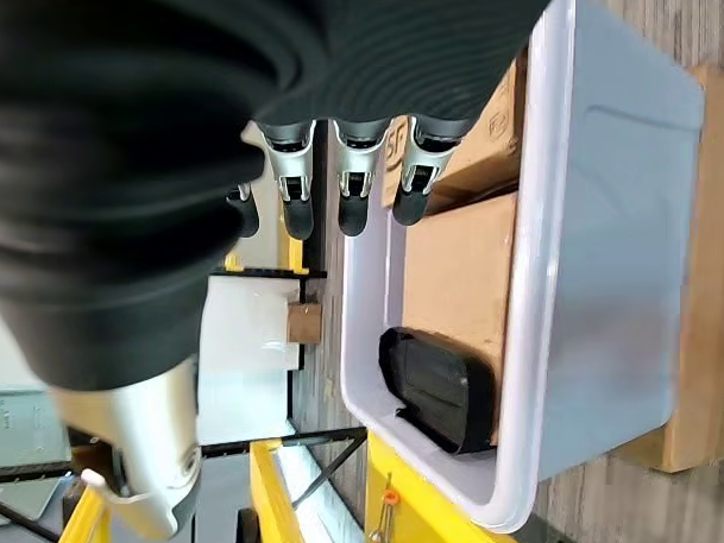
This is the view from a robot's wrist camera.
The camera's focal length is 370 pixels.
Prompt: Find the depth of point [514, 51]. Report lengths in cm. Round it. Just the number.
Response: 7

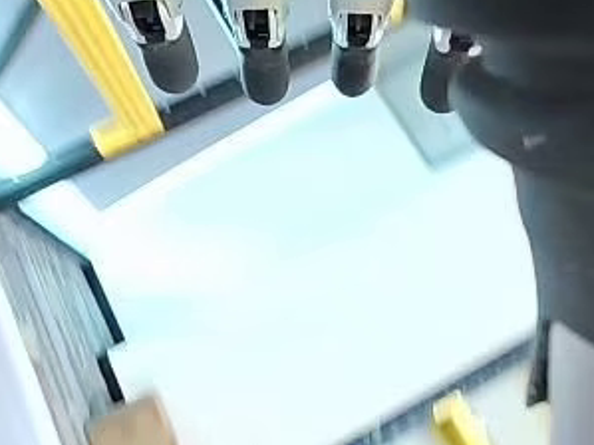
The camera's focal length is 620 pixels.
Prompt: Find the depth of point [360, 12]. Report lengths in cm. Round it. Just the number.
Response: 17

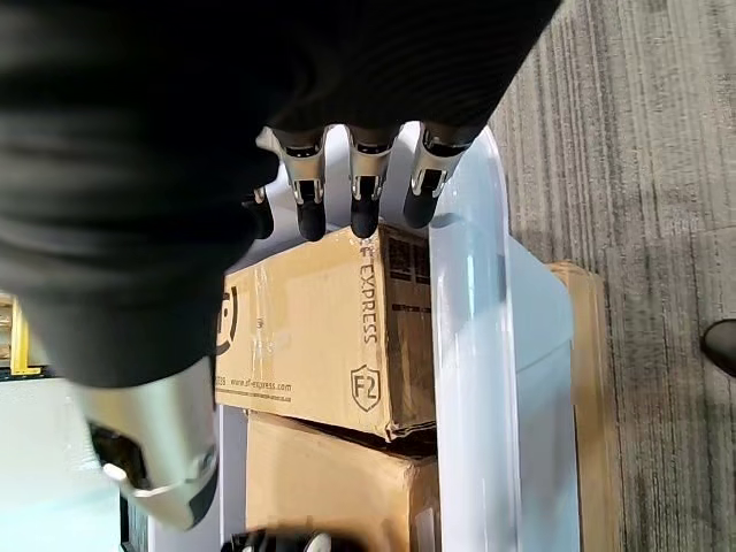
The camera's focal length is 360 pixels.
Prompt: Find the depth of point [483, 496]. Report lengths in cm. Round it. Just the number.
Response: 15

